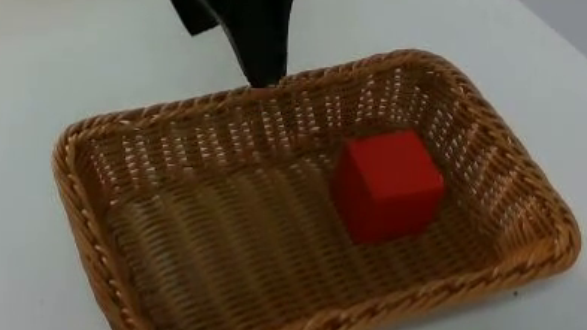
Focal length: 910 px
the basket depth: 58.9 cm
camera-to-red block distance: 56.7 cm
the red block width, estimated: 7.2 cm
